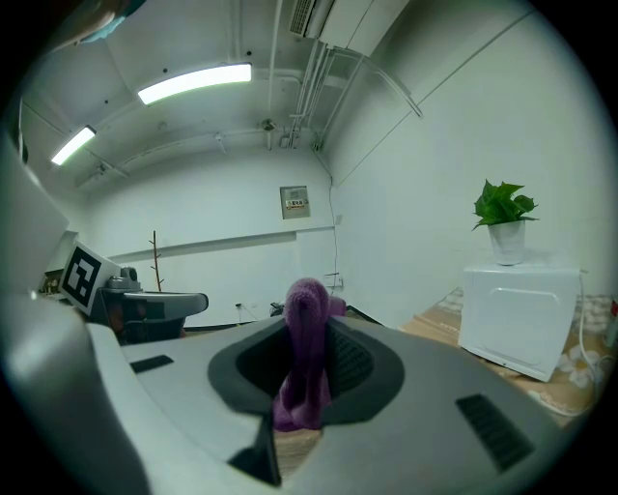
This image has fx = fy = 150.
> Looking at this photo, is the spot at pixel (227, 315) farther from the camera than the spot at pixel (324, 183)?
nope
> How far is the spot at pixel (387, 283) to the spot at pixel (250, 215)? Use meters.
2.10 meters
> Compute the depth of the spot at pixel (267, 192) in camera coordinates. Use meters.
2.24 meters
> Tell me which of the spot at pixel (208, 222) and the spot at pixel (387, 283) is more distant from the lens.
the spot at pixel (208, 222)
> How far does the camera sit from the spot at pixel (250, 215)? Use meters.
2.16 meters
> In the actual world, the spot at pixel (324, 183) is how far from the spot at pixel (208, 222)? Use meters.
2.05 meters
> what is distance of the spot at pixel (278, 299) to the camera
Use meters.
2.26 meters
